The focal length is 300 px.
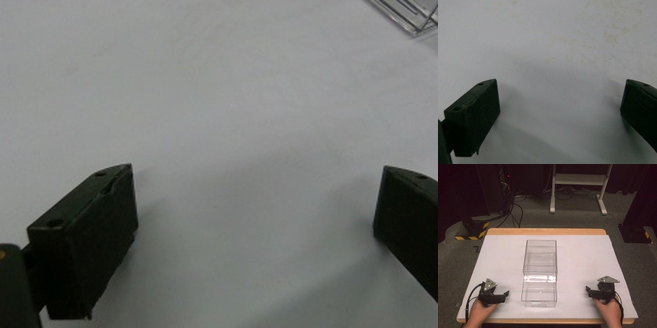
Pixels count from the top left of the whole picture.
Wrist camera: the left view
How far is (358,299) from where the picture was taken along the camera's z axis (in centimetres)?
8.8

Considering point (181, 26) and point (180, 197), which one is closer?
point (180, 197)

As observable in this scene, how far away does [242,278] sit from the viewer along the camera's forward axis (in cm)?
9.2

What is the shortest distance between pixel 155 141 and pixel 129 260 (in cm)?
4.8

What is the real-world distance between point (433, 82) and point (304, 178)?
8.0 cm

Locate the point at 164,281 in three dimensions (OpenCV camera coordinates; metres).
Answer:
(-0.017, 0.036, 0.092)

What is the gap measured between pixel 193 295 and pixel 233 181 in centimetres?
4.1

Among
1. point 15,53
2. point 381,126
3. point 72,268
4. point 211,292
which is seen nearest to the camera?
point 72,268

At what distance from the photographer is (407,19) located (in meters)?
0.15

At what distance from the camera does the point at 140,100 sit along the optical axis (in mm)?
127

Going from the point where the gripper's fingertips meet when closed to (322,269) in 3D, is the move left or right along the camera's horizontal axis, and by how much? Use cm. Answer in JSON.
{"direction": "right", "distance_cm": 1.9}

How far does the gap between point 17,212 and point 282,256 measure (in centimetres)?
8.5

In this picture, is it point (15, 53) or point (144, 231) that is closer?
point (144, 231)

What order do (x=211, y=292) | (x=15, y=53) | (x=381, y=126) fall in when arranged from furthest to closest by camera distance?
(x=15, y=53), (x=381, y=126), (x=211, y=292)

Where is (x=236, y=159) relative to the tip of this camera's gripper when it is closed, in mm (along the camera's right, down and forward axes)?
(-7, -8, 0)

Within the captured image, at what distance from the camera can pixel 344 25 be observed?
0.15m

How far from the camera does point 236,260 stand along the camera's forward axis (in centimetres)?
9.4

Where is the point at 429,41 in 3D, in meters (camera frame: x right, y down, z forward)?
(0.104, -0.061, 0.143)

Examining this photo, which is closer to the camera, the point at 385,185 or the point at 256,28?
the point at 385,185

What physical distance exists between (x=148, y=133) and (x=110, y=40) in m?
0.06

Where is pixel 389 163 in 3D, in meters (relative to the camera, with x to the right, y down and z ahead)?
(0.065, 0.000, 0.110)

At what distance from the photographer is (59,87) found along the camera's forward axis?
132mm

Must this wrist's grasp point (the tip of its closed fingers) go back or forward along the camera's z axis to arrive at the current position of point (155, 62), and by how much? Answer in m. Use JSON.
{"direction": "forward", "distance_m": 0.027}

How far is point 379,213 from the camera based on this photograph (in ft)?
0.28

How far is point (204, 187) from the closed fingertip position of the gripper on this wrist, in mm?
19

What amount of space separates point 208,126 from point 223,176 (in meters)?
0.02

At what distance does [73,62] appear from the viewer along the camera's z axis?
0.459 ft
